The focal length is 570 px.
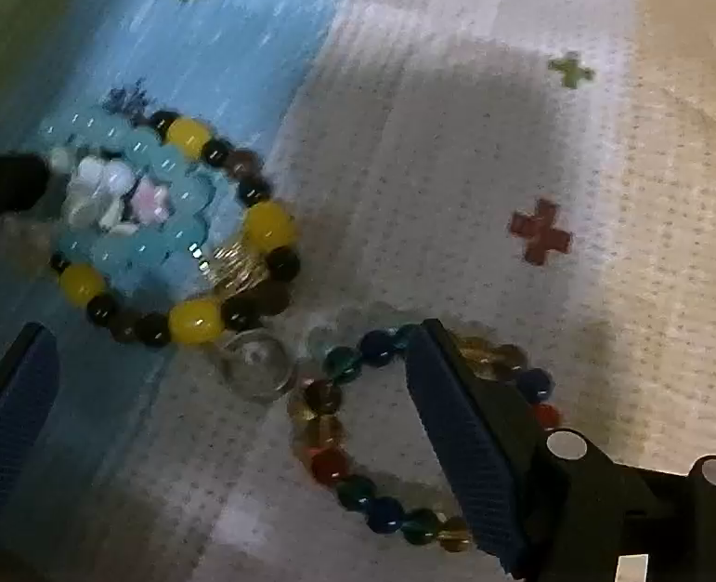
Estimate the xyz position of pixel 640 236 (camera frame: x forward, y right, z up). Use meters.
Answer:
(0.160, 0.087, 0.013)

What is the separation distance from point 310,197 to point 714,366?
0.444 feet

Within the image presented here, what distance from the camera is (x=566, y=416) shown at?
146 millimetres

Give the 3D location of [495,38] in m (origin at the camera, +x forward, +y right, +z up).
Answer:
(0.180, 0.051, 0.084)

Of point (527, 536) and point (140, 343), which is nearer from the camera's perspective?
point (527, 536)

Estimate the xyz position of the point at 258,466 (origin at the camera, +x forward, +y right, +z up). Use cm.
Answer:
(14.3, -2.4, -4.6)

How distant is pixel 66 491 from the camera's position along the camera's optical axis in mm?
139

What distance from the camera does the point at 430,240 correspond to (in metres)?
0.161

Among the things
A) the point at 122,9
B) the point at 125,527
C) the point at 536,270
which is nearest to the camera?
the point at 125,527

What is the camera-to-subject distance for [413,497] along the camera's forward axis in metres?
0.141

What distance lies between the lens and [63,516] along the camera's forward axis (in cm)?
13.7

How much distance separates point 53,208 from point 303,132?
8.4cm

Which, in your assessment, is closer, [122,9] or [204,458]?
[204,458]

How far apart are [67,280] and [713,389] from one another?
7.77 inches

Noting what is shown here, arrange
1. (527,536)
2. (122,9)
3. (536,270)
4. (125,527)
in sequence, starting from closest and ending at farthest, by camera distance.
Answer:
1. (527,536)
2. (125,527)
3. (536,270)
4. (122,9)

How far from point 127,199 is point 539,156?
0.416 ft

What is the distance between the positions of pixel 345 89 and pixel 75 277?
103 mm

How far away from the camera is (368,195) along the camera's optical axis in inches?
6.46

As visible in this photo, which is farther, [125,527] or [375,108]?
[375,108]

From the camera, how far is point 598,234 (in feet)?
0.526

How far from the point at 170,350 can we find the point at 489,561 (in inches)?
4.10

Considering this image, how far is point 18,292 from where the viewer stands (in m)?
0.155

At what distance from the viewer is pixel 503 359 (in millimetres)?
150
